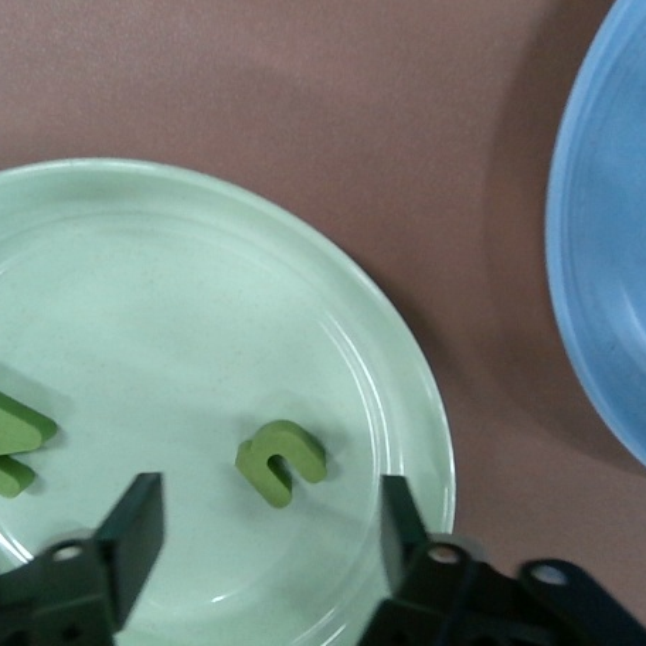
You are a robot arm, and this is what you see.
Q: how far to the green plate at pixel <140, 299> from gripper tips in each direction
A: 4.1 cm to the left, 6.5 cm up, 1.4 cm forward
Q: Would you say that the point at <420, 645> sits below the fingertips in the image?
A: yes
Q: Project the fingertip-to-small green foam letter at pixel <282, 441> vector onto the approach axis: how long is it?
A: 1.1 cm
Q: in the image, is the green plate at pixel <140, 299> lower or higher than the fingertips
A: higher
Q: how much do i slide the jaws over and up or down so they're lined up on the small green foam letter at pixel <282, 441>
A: 0.3 cm to the right, 2.1 cm up
